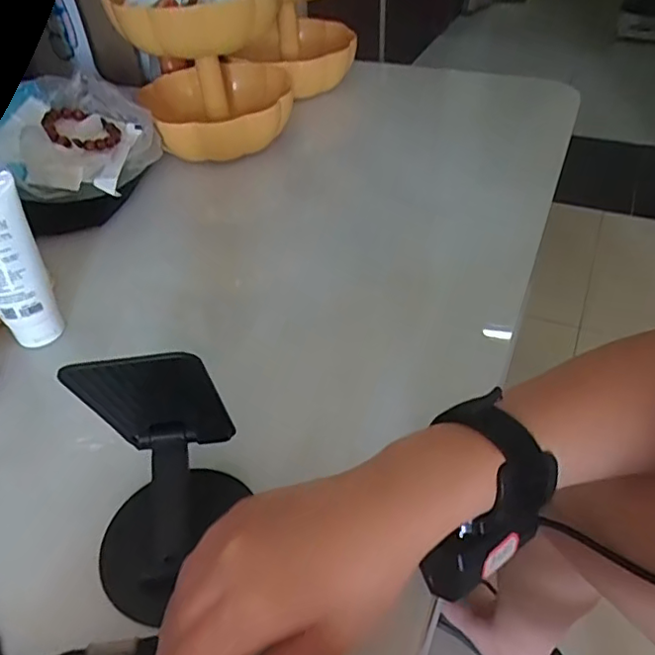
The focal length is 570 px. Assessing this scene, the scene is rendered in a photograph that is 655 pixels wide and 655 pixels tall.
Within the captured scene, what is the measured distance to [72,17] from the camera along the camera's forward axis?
669mm

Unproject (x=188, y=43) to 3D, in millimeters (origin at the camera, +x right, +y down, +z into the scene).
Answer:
(-137, -279, 559)

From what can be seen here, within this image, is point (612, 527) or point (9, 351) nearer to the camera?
point (612, 527)

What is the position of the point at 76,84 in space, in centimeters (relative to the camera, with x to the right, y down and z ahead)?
(-25.1, -24.3, 56.9)

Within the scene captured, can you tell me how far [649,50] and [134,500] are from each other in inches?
75.38

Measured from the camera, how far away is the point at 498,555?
0.989ft

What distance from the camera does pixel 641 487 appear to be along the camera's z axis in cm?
32.6

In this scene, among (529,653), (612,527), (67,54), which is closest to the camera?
(612,527)

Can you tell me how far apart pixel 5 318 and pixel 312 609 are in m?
0.339

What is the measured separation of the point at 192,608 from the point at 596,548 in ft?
0.830

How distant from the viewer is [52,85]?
1.888 feet

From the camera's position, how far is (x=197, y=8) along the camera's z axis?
53.0 cm

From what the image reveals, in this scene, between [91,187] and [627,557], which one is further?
[91,187]

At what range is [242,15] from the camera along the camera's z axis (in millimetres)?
545

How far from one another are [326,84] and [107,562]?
0.624 meters

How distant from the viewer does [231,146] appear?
0.623 m

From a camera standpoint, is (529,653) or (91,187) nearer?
(91,187)

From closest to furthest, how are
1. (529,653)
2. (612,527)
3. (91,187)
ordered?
(612,527) → (91,187) → (529,653)

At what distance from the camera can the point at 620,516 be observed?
0.335 metres

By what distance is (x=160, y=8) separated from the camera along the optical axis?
0.521 m

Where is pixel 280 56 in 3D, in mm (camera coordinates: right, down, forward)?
(-63, -361, 759)

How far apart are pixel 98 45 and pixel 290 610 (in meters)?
0.700

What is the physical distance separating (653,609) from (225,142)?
555 millimetres
